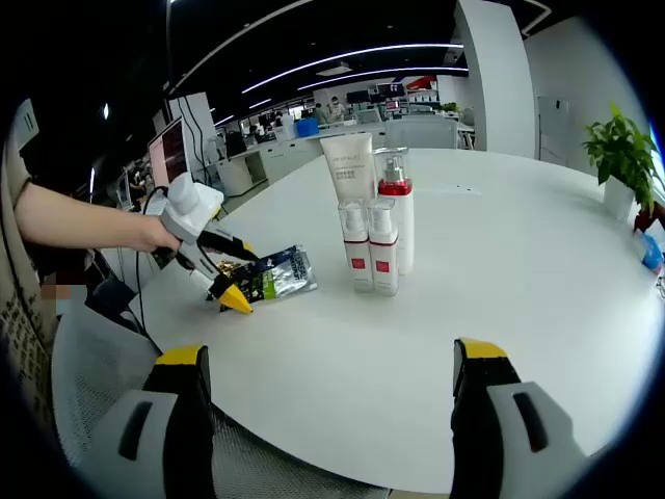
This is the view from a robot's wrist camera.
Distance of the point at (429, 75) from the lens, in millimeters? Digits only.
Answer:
3662
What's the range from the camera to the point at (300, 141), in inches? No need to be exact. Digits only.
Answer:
98
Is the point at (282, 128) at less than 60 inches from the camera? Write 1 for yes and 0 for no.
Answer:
0
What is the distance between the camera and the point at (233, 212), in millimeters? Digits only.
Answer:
676
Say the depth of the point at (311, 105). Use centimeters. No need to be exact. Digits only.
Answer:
465
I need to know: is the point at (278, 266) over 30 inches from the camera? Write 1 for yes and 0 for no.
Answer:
0
